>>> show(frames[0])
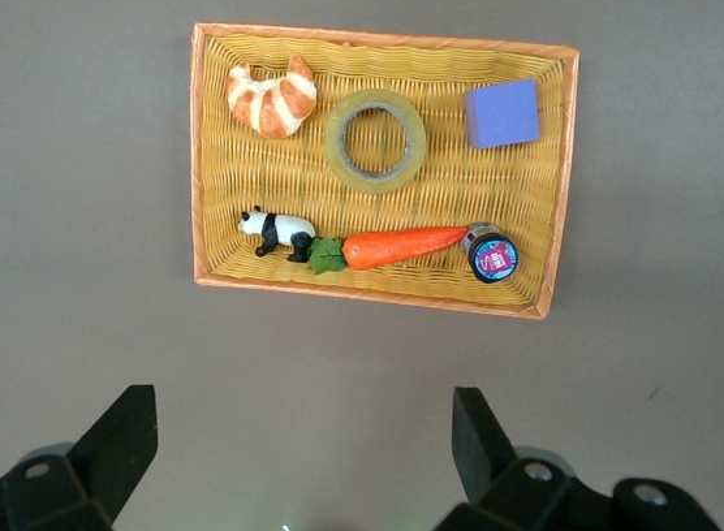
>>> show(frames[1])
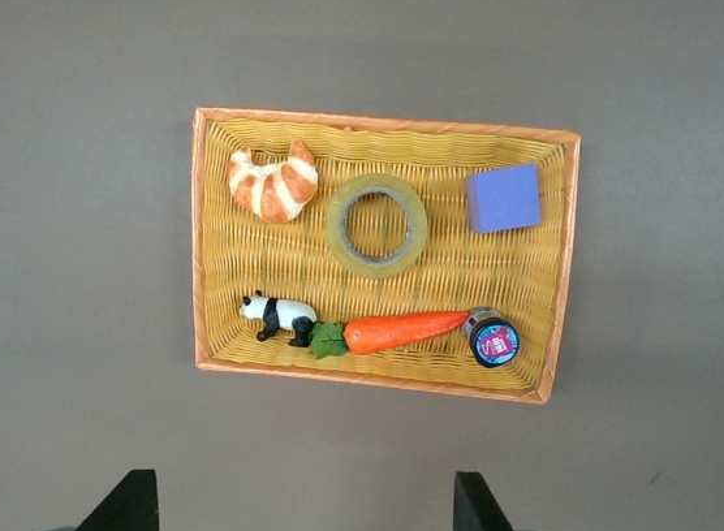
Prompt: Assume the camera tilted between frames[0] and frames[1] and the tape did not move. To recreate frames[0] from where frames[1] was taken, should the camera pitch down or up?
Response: down

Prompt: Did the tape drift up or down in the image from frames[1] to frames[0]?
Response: up

